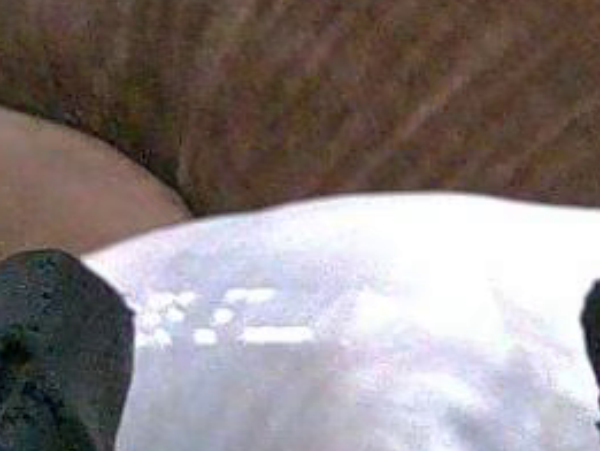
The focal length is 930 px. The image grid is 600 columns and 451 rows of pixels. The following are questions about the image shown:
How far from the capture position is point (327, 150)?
0.633m

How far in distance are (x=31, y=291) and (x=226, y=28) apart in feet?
2.063

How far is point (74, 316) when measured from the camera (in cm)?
8.8

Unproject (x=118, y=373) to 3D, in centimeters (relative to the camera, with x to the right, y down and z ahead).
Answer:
(-1.8, 1.5, 9.3)

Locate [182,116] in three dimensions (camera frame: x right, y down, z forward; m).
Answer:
(-0.093, -0.087, 0.733)

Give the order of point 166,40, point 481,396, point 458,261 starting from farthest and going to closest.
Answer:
point 166,40 → point 458,261 → point 481,396

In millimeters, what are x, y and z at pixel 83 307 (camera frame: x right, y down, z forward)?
(-21, 8, 90)

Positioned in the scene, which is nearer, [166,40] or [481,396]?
[481,396]

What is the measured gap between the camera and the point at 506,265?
278mm

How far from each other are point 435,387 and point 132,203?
540 millimetres

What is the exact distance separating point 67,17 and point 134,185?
0.143 meters

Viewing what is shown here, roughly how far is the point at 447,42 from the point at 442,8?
2.6cm

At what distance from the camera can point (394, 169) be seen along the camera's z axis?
0.596 meters

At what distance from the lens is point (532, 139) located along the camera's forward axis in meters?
0.542

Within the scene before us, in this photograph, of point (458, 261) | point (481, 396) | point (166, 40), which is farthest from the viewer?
point (166, 40)

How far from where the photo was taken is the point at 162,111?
742 millimetres

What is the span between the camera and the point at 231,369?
27.1 centimetres

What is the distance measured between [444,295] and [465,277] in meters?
0.013

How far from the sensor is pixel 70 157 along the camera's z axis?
2.464 ft

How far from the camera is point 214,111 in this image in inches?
27.95

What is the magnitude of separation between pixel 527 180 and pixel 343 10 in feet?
0.628

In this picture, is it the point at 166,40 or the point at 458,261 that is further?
the point at 166,40
